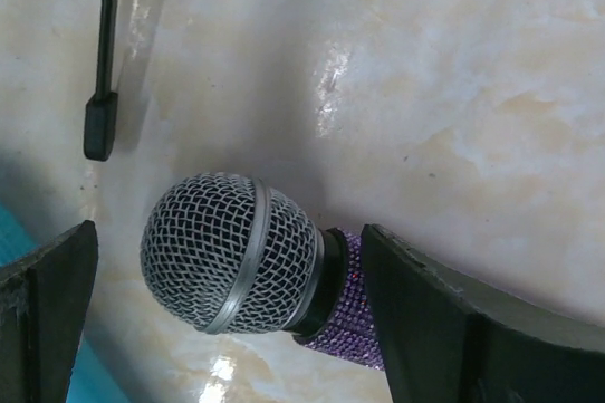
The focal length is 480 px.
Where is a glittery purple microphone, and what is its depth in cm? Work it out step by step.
Location: (249, 272)
Opposite edges: (256, 333), (285, 195)
Size in the image = √((285 − 256)² + (333 − 195)²) = 141 px
Real size ≈ 4.0 cm
Depth = focal length × real size ÷ size in the image = 480 × 4.0 ÷ 141 = 13.6 cm
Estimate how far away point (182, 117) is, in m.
0.167
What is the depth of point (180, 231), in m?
0.132
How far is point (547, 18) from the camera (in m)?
0.165
